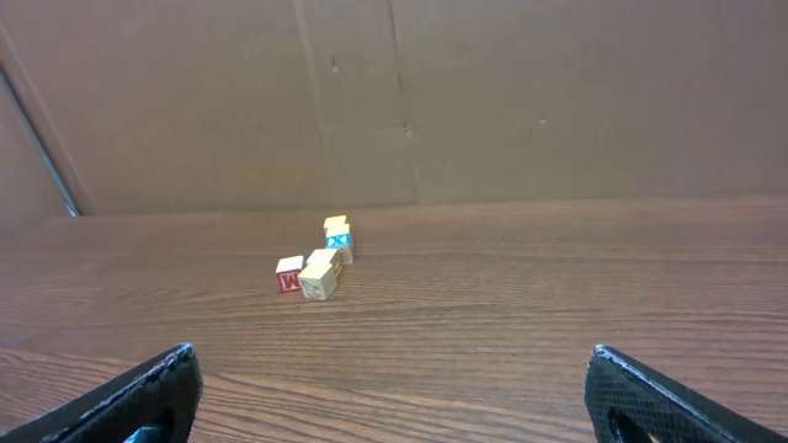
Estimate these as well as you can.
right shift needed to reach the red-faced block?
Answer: no
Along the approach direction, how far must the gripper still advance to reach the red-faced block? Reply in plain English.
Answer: Approximately 335 millimetres.
